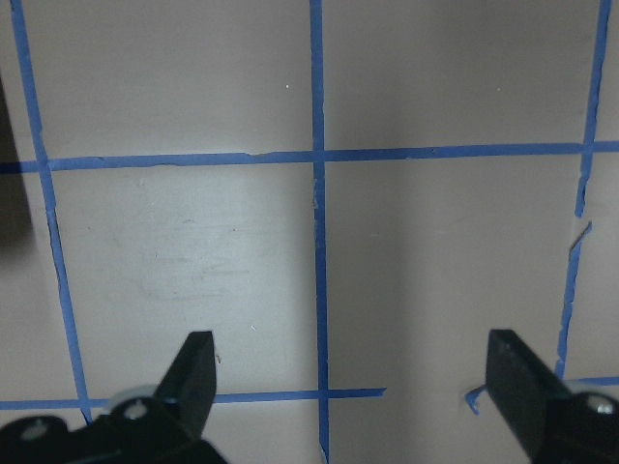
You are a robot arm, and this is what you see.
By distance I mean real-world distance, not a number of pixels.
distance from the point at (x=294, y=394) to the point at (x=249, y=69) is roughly 31 centimetres
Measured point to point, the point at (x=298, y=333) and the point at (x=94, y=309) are 19 centimetres apart.
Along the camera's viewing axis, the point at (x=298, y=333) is 44 centimetres out.
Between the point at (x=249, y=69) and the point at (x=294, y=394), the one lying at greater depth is the point at (x=294, y=394).
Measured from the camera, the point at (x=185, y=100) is 38 centimetres away.
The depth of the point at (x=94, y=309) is 42 centimetres.
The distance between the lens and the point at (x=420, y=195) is 41 centimetres.
